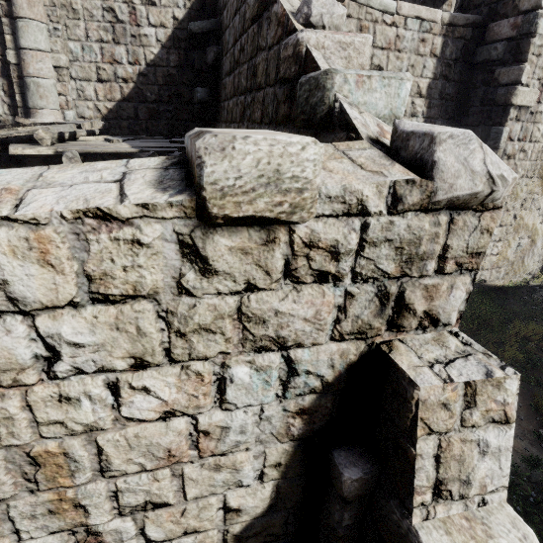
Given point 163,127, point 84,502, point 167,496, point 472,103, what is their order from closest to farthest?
point 84,502 → point 167,496 → point 472,103 → point 163,127

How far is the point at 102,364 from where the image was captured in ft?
6.13

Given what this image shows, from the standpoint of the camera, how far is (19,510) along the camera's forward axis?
2.16 m

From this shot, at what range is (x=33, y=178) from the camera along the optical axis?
1.70m

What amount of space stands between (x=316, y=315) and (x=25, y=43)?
10.1 meters

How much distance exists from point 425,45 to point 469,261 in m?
7.06

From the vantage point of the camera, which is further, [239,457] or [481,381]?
[239,457]

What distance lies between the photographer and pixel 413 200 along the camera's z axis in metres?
2.00

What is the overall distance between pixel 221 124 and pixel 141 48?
342 cm

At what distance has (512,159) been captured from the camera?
7.67m

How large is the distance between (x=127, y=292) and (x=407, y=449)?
6.82ft

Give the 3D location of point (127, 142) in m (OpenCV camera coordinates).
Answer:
(-3.01, -2.68, 6.36)

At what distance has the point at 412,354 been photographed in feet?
7.66

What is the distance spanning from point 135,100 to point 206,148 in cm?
955

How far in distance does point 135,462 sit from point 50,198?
189cm

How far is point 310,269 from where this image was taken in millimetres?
1998

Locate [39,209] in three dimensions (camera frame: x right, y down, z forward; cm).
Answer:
(-111, -30, 145)

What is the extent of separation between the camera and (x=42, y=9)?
733 cm

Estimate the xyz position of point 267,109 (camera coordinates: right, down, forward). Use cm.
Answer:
(-6, -231, 442)

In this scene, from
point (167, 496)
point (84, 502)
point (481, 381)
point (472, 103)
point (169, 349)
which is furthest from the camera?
point (472, 103)

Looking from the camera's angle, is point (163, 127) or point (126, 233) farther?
point (163, 127)

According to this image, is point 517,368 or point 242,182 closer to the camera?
point 242,182

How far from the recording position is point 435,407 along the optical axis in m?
2.11
